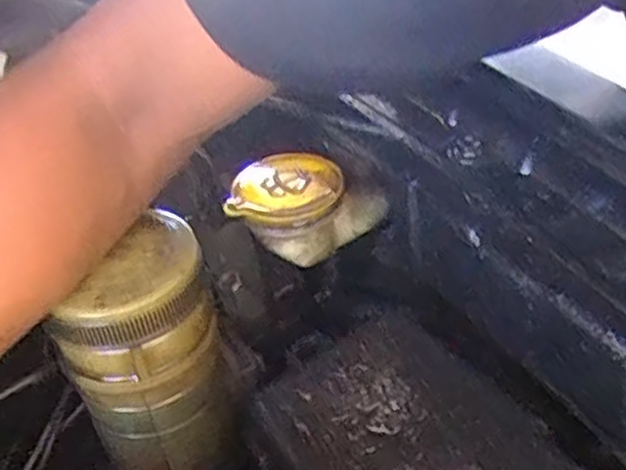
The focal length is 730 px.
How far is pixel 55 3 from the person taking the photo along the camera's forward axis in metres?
0.552

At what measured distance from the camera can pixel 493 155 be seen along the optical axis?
1.159 feet

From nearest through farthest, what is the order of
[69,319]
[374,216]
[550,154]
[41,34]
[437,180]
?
1. [69,319]
2. [550,154]
3. [437,180]
4. [374,216]
5. [41,34]

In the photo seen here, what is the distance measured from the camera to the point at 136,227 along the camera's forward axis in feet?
1.129

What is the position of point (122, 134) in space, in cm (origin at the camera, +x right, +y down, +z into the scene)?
(-7.9, -4.2, 30.5)

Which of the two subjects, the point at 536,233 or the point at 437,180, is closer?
the point at 536,233

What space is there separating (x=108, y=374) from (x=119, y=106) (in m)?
0.121

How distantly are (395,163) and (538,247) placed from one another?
0.326 ft

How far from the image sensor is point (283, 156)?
408mm

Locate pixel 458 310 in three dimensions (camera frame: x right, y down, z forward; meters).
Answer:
(0.072, 0.037, 0.357)

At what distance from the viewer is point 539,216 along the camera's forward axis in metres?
0.340

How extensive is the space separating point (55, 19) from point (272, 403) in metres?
0.366

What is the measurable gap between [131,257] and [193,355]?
0.058 metres

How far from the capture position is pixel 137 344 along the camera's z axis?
1.091 ft

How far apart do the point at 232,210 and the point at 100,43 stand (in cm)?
11.6

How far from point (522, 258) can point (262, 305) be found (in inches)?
7.19

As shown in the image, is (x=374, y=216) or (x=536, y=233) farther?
(x=374, y=216)

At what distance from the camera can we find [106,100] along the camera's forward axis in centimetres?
29.8

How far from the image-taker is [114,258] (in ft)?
1.079

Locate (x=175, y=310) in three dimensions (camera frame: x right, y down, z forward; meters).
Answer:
(-0.063, 0.035, 0.336)

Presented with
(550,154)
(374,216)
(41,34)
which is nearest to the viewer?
(550,154)

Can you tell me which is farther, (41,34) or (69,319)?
(41,34)

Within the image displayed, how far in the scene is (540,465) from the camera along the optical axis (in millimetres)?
319
